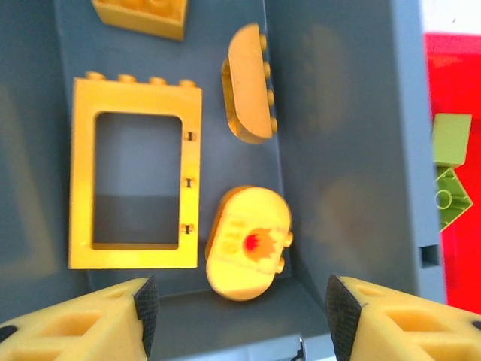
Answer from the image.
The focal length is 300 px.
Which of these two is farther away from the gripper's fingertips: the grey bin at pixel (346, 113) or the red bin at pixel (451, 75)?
The red bin
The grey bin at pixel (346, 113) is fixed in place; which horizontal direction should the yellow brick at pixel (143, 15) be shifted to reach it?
Right
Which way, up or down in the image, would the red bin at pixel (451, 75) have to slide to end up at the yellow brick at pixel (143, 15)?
Up
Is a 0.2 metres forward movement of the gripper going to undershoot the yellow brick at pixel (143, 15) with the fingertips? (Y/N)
N
